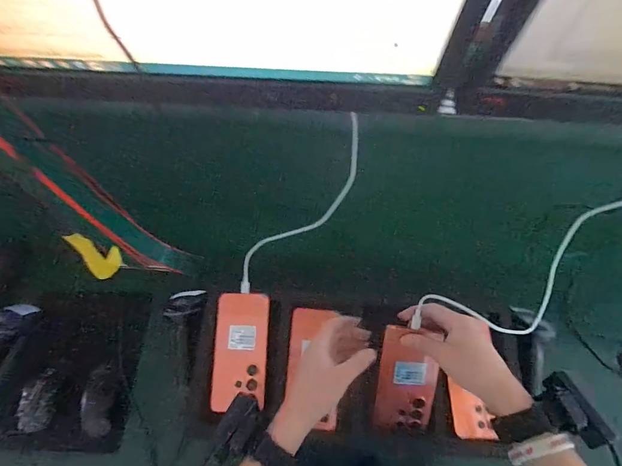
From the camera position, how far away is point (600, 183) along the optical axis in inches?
18.27

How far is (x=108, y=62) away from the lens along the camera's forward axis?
10.70 inches

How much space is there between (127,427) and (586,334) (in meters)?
0.81

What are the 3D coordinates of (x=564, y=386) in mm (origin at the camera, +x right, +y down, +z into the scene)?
(261, 158, 357)

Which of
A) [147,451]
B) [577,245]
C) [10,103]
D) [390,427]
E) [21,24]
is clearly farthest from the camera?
[577,245]

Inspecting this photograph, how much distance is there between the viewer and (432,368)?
0.46 metres

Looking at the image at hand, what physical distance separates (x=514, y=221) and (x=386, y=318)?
25.2 cm

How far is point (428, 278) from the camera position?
58.4 centimetres

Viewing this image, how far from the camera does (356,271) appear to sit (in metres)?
0.58

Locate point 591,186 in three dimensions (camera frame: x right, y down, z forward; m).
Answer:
(0.383, -0.063, 0.472)

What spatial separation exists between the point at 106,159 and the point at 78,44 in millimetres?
278

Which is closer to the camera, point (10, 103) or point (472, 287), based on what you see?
point (10, 103)

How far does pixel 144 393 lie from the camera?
0.57m

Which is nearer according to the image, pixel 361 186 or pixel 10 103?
pixel 10 103

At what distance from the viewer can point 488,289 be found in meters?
0.57

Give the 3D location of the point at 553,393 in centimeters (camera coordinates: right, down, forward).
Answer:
(25.1, 16.6, 35.8)

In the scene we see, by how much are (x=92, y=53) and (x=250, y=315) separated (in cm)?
38.9

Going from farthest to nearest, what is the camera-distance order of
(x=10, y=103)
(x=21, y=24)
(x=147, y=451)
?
1. (x=147, y=451)
2. (x=10, y=103)
3. (x=21, y=24)

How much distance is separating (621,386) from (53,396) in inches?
37.26

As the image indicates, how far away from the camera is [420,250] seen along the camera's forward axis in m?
0.58

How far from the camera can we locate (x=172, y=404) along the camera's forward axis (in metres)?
0.55

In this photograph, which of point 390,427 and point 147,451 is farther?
point 147,451

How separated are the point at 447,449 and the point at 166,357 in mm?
453
